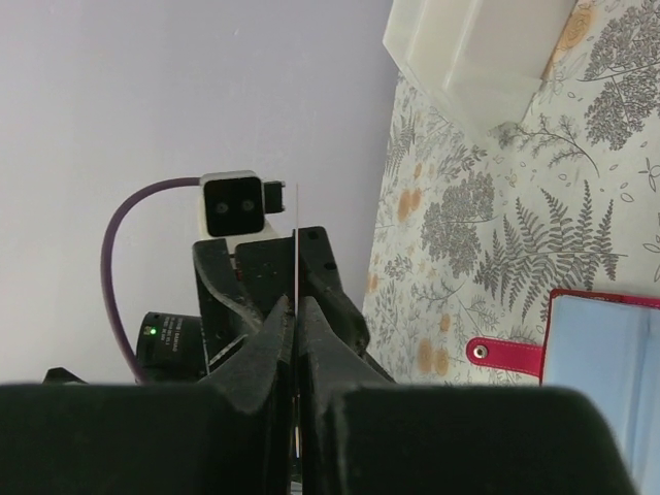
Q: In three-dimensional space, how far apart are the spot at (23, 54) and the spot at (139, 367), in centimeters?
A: 65.4 cm
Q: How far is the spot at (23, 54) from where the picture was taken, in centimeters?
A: 68.7 cm
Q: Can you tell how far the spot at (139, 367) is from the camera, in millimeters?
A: 314 mm
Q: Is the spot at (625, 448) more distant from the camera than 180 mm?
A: Yes
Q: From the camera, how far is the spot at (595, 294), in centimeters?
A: 27.7 cm
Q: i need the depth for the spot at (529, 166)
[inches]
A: 14.3 in
